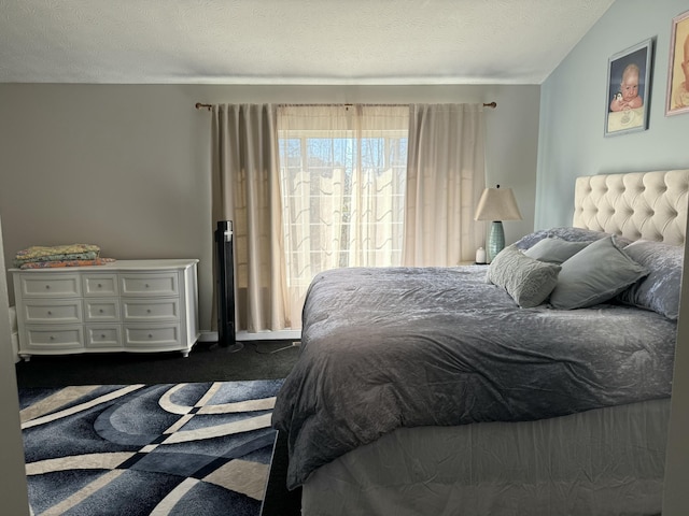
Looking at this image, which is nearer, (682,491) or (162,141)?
(682,491)

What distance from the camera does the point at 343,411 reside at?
1.75 m

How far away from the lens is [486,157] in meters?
4.34

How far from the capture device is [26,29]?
334 centimetres

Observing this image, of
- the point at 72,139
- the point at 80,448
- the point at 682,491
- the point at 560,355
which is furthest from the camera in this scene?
the point at 72,139

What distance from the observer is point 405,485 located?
183cm

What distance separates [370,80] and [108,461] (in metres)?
3.41

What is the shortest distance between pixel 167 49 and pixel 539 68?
3.00 meters

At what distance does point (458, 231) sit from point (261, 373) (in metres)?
2.08

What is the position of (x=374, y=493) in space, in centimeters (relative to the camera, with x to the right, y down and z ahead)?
(11, 89, 182)

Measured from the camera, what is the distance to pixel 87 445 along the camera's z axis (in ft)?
8.38

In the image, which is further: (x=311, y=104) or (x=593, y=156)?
(x=311, y=104)

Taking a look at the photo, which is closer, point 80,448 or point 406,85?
point 80,448

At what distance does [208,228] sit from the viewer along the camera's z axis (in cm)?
432

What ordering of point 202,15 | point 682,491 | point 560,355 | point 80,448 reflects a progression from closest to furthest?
point 682,491, point 560,355, point 80,448, point 202,15

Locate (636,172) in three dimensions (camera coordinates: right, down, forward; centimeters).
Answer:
(179, -52, 298)

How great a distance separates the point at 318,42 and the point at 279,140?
0.90 meters

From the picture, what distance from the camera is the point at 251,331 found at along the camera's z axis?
429 cm

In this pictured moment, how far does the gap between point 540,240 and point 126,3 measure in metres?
3.07

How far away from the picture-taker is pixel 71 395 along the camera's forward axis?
3.21m

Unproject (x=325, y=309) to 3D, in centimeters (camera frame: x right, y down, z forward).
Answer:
(-9, 25, 238)

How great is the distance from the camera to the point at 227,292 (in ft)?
13.3

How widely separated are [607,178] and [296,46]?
2.41m
